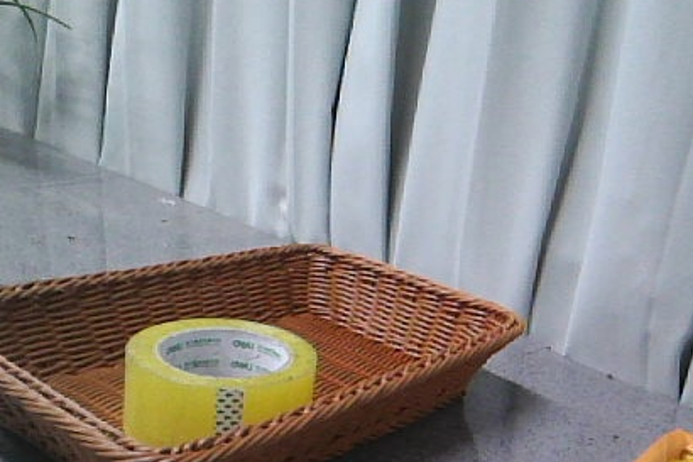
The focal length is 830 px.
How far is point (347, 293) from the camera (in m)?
0.71
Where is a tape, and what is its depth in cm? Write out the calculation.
Location: (201, 378)
Endpoints: (125, 382), (313, 382)
Span in pixels = 313 − 125 = 188 px
Real span ≈ 10.4 cm
Distance = focal length × real span / span in pixels = 830 × 10.4 / 188 = 45.9 cm
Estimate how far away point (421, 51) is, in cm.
81.8
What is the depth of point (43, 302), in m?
0.54
